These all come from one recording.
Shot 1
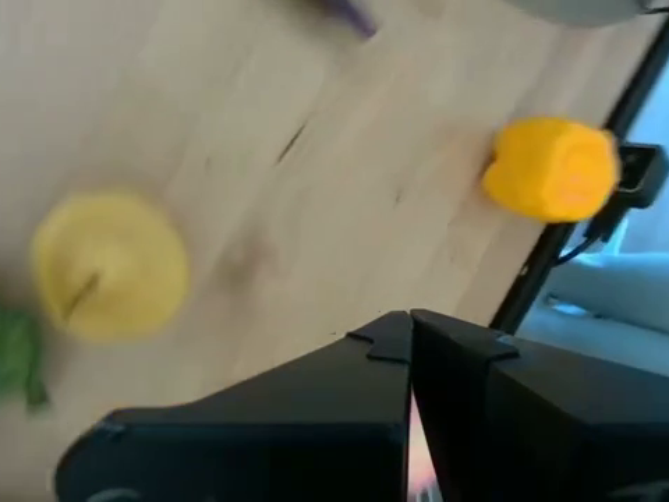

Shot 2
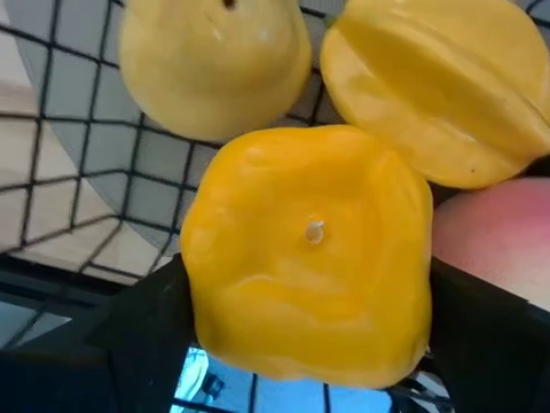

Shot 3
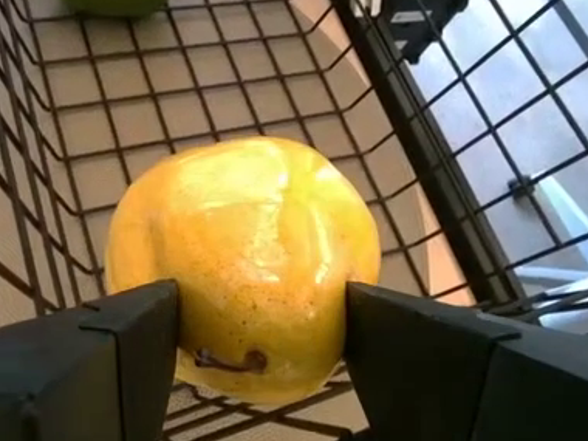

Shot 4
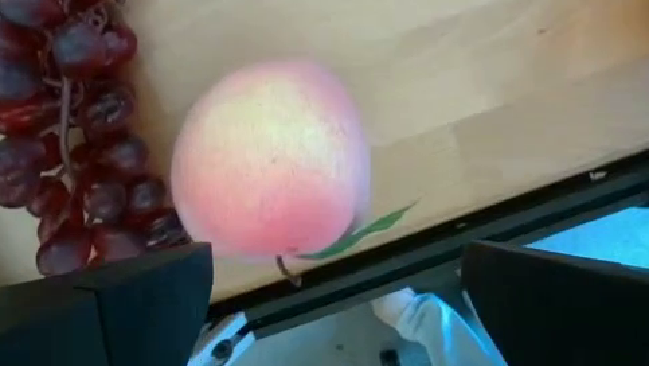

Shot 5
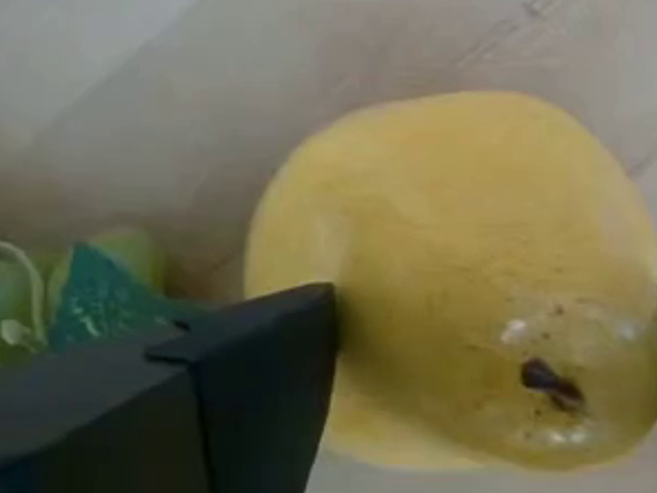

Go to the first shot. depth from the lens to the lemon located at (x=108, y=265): 0.211 m.
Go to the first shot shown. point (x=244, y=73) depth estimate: 0.275 m.
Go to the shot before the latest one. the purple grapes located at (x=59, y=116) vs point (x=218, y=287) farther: Point (x=218, y=287).
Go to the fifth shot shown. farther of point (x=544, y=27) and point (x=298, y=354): Point (x=544, y=27).
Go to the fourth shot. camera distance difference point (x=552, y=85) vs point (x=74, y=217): 0.052 m.
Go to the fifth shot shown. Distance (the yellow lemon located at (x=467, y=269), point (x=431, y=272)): 0.005 m.
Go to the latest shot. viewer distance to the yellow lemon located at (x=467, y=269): 0.104 m.
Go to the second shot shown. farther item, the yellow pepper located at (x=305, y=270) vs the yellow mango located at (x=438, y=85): The yellow mango.
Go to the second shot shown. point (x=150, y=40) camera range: 0.121 m.
